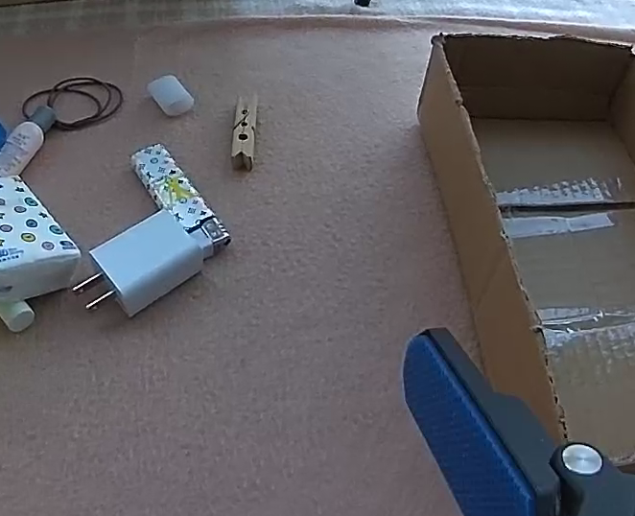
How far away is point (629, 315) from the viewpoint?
291 millimetres

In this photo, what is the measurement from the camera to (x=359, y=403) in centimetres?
25.6

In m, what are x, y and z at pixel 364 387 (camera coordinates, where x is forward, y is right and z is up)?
(0.261, 0.022, -0.057)

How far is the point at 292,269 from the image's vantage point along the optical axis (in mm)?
292

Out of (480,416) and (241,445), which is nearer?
(480,416)

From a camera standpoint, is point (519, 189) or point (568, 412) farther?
point (519, 189)

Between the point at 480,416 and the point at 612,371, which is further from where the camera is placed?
the point at 612,371

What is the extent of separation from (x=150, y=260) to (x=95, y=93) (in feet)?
0.49

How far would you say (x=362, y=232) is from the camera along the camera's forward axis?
1.013 ft

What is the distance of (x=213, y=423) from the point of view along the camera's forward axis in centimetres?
24.3

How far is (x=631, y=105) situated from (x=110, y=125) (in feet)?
1.11

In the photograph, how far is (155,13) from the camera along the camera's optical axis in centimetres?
40.7

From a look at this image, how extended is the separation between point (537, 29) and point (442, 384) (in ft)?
1.42

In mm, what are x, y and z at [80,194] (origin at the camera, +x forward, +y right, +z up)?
(304, -128, 33)

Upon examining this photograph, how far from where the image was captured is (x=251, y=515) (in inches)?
8.79

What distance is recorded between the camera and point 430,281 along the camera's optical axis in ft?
0.97

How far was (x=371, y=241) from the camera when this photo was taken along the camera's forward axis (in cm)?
30.6

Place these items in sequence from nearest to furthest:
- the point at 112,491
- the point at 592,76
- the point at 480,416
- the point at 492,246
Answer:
the point at 480,416 → the point at 112,491 → the point at 492,246 → the point at 592,76

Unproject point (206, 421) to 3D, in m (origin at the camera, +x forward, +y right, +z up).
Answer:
(0.243, -0.044, -0.070)

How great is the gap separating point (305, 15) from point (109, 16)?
0.15 meters

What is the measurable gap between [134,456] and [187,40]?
284mm

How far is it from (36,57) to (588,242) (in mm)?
380

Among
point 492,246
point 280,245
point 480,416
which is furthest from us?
point 280,245
